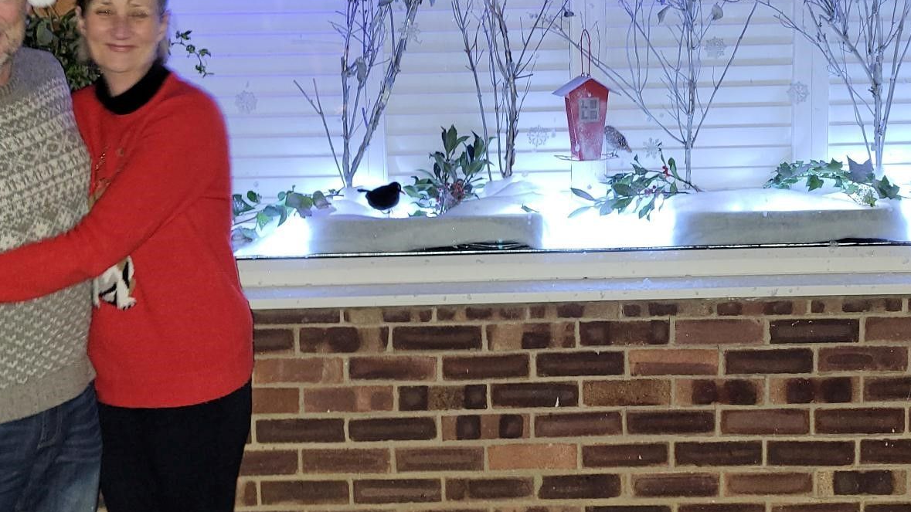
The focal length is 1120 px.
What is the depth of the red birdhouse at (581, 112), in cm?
322.1
